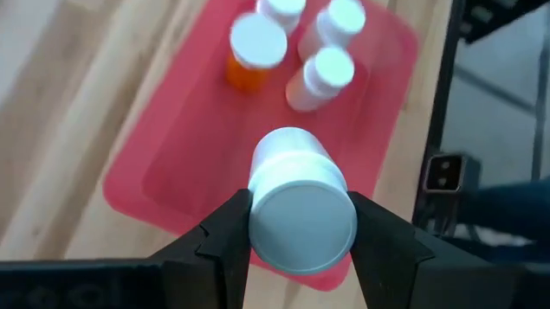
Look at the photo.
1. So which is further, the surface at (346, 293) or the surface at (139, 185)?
The surface at (346, 293)
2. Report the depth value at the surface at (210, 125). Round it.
Around 27 cm
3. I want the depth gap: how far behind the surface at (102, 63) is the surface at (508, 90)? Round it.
Around 145 cm
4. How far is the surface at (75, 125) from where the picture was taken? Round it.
Around 24 cm
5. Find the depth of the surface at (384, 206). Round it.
Around 32 cm
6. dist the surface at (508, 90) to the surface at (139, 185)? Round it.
Around 218 cm
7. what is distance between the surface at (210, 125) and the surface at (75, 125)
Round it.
Around 11 cm
